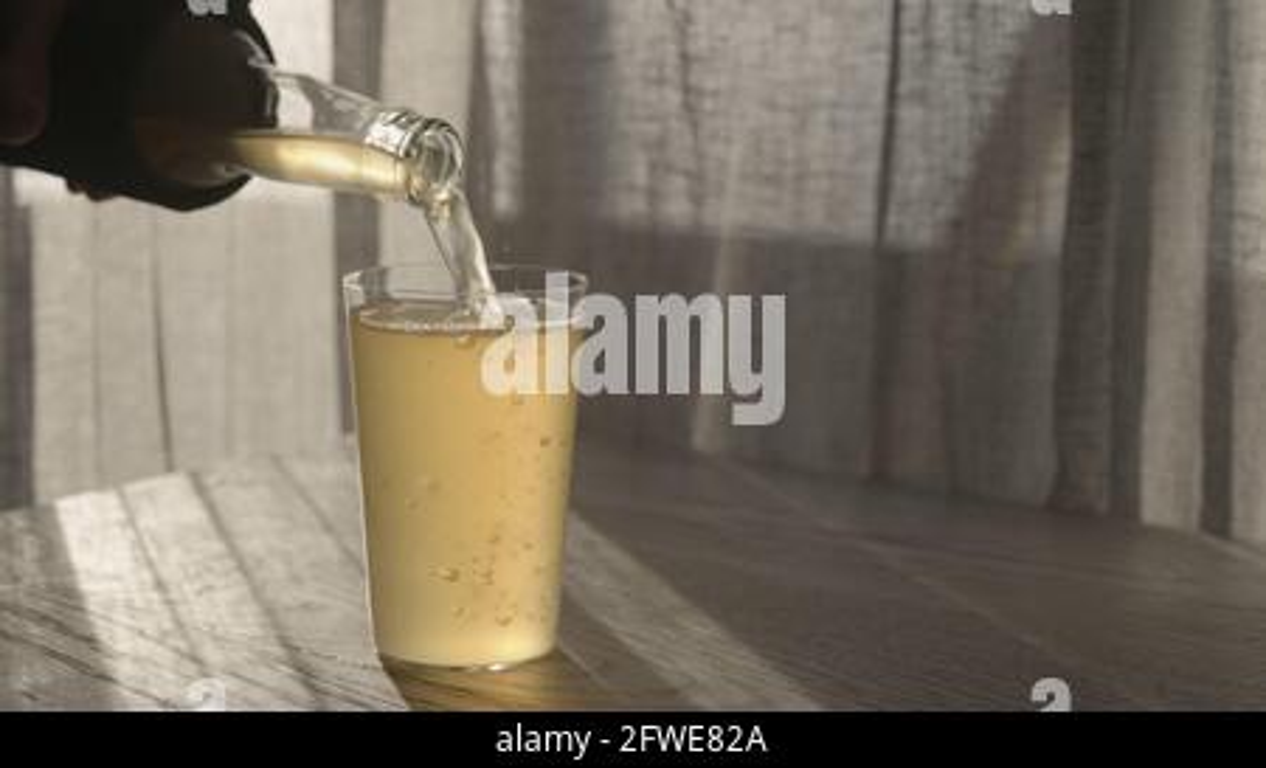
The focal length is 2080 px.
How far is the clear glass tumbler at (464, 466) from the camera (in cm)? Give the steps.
Edges: (494, 266), (494, 668)
True span ≈ 18.3 cm
Span in pixels = 668 - 266 = 402 px
Distance = focal length · true span / span in pixels = 2080 · 18.3 / 402 = 94.7 cm
